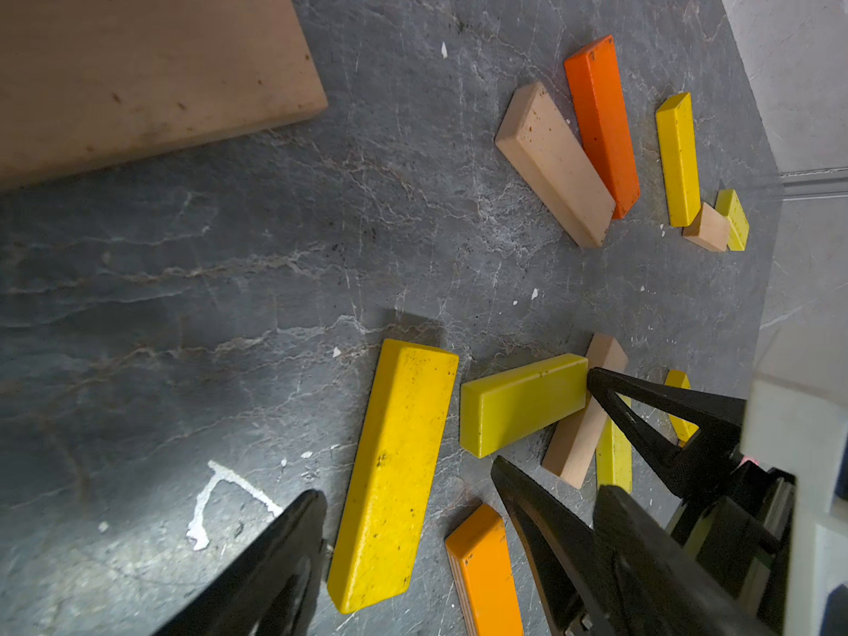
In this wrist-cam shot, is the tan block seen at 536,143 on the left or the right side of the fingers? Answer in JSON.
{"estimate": "right"}

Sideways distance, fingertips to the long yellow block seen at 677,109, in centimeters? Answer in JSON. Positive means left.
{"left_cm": -15.3}

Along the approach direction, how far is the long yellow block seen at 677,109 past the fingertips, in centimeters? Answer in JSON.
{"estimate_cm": 22.6}

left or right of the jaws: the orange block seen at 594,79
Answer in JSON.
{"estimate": "right"}

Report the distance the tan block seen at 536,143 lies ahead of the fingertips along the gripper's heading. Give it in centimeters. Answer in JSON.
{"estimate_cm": 11.4}

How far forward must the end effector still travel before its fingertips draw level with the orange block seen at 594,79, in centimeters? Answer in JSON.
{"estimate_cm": 15.4}

